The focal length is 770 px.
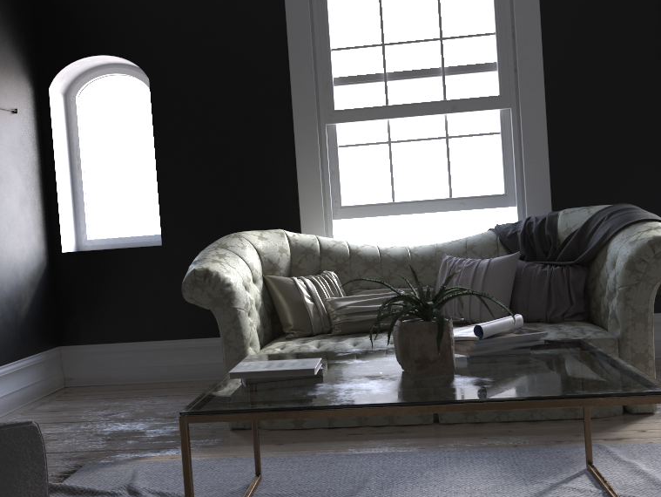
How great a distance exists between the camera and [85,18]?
608 centimetres

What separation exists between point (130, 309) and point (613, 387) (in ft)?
14.8

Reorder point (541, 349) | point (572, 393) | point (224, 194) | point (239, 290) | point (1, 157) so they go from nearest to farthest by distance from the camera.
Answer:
point (572, 393) < point (541, 349) < point (239, 290) < point (1, 157) < point (224, 194)

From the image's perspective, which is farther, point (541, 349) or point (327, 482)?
point (327, 482)

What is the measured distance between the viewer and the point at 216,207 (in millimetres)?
6024

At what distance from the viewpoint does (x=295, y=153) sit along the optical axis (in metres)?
5.82

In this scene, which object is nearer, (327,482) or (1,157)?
(327,482)

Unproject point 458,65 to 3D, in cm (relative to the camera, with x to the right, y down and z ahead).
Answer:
(94, -134, 575)

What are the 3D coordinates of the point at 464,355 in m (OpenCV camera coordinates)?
(0.50, 0.40, 2.87)

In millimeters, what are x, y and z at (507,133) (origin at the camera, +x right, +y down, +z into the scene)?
(1304, -845, 5763)

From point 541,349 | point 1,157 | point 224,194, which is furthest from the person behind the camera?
point 224,194

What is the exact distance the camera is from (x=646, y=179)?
5.74 m

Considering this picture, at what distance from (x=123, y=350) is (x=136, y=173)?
1.47m

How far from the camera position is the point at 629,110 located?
18.8 ft

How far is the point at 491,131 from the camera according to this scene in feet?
19.0

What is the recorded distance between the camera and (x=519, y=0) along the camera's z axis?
18.5 feet

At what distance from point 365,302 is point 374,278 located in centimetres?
45

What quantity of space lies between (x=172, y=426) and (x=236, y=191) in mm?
2109

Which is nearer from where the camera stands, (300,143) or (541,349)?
(541,349)

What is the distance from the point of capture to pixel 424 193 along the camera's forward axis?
19.2 feet

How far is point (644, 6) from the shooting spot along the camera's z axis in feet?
18.7

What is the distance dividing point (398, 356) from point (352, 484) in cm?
88

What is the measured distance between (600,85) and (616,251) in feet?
6.06
